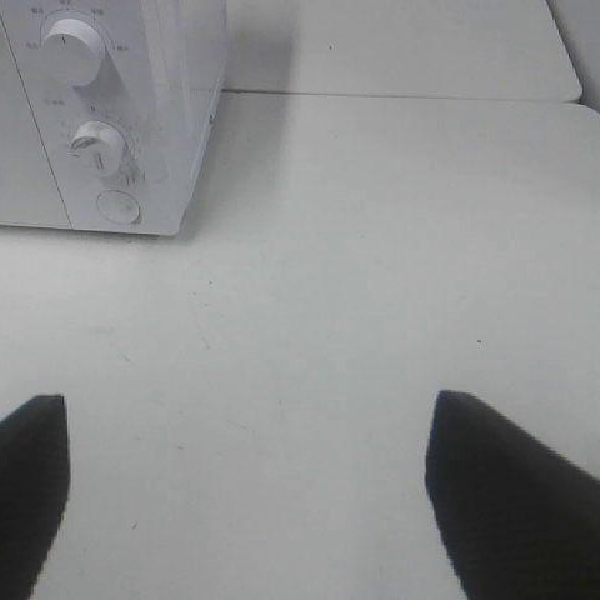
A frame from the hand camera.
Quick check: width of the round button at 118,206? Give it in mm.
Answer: Around 34 mm, I'd say.
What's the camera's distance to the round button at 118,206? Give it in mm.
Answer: Depth: 501 mm.
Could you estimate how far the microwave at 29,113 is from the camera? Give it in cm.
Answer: Its depth is about 44.2 cm.
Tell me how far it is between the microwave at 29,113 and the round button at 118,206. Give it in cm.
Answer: Just about 9.7 cm.
